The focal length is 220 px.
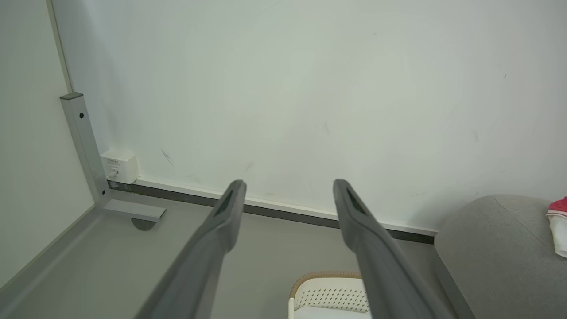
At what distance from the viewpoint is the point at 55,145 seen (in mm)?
445

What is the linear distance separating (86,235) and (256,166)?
0.526 m

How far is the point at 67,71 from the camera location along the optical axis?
0.440 metres

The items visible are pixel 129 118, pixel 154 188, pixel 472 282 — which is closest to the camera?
pixel 472 282

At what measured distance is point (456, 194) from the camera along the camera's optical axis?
0.711m

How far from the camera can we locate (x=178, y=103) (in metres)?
0.601

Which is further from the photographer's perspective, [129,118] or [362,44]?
[129,118]

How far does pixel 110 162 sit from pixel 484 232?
106.1 cm

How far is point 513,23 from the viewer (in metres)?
0.459

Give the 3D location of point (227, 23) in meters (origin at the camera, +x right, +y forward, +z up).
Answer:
(-0.133, 0.497, 0.341)

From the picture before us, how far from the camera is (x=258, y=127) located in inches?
24.67

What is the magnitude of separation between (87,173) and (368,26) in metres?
0.776

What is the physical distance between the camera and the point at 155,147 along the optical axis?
67.6 centimetres

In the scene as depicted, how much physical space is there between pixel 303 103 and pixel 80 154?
1.879 feet

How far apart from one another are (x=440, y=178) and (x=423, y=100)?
0.277 meters

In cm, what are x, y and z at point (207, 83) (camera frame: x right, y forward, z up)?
(-20.2, 56.9, 22.7)

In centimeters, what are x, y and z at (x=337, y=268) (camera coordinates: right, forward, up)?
(16.7, 66.3, -31.0)

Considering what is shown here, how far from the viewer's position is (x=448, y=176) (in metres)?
0.677

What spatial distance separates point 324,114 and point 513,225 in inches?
20.39

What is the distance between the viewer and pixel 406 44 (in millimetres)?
499

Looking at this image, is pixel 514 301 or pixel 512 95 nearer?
pixel 514 301

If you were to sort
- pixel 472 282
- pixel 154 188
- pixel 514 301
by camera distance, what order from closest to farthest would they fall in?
pixel 514 301, pixel 472 282, pixel 154 188

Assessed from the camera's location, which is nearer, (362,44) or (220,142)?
(362,44)
